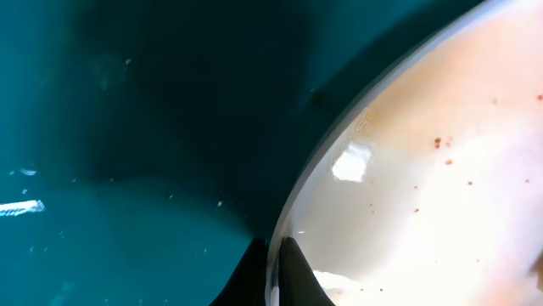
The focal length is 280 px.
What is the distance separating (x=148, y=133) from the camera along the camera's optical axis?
7.8 cm

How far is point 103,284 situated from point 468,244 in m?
0.15

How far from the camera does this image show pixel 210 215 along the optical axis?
0.309ft

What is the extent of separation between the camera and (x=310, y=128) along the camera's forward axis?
8.1 centimetres

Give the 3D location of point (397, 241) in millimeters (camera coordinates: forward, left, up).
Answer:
(105, -48, -34)

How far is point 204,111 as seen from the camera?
0.08 metres

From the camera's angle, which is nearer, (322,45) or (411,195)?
(322,45)

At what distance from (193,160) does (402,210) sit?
0.07 m

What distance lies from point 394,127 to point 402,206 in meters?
0.03

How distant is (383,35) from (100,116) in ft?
0.26

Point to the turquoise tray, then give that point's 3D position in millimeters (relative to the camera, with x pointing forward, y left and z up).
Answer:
[101,153], at (80, 50, 0)

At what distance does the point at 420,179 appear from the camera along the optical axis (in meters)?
0.10

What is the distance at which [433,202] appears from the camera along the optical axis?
99 millimetres

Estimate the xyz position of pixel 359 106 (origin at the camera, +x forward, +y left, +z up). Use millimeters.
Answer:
(81, -25, 14)

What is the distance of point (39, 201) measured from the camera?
0.286 feet

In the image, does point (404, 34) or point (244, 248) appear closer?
point (404, 34)

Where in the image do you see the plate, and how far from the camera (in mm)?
[424, 187], 96 mm

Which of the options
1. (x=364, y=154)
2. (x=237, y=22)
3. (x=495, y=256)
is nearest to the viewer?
(x=237, y=22)

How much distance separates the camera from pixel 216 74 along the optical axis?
7.2 centimetres
